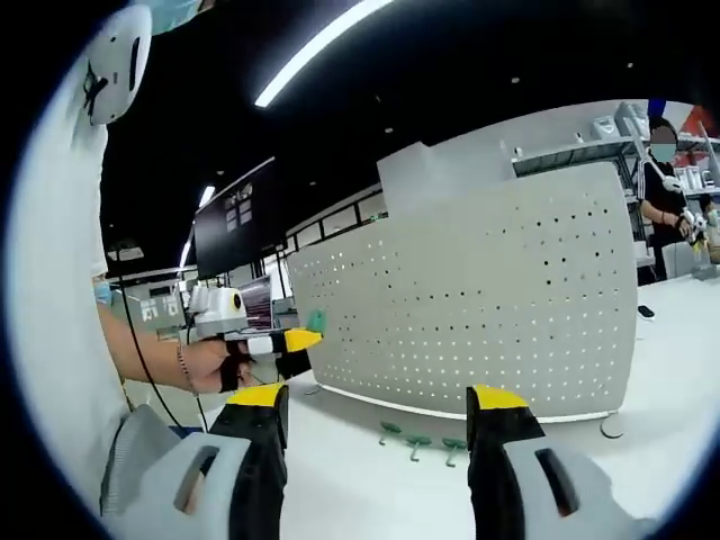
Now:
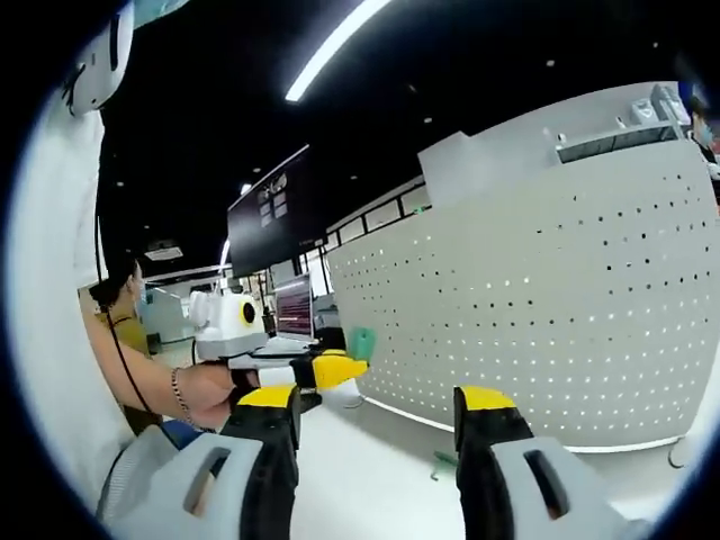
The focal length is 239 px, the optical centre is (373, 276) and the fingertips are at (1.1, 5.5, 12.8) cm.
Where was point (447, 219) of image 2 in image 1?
[401, 226]
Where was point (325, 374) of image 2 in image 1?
[293, 341]
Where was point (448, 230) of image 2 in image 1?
[401, 235]
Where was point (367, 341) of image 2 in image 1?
[321, 320]
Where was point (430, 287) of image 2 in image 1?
[377, 284]
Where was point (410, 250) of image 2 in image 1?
[364, 253]
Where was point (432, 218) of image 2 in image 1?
[387, 225]
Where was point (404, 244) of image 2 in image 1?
[359, 248]
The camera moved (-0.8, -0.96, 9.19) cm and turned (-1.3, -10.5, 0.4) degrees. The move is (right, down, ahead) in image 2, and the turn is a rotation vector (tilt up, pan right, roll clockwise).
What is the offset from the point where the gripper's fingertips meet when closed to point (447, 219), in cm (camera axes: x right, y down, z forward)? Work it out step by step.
In image 1: (401, 226)
Lens distortion: too large to triangulate
Depth ≈ 30.5 cm
Right of the camera ≈ 10.0 cm
Down from the camera ≈ -7.6 cm
Offset = (right, down, depth) - fingertips = (10.0, -7.6, 30.5) - (1.1, 5.5, 12.8) = (8.9, -13.1, 17.7) cm
Between the fingers? no
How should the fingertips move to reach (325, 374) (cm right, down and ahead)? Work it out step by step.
In image 1: (293, 341)
Lens distortion: small
Without the rotation = (293, 341) rotated by (1.3, 10.5, -0.4) degrees = (340, 333)
Parallax in y = 333 - 374 = -41 px
Pixels from centre = 333 - 276 = 57 px
Depth = (focal length × move down - pixels from centre × move ahead) / parallax = (239 × (-0.96) - 57 × 9.19) / (-41) = (-229.44 - 523.83) / (-41) = -753.27 / (-41) = 18.4 cm
Right of the camera ≈ -3.9 cm
Down from the camera ≈ 8.1 cm
Offset = (right, down, depth) - fingertips = (-3.9, 8.1, 18.4) - (1.1, 5.5, 12.8) = (-5.0, 2.6, 5.6) cm
Between the fingers? no
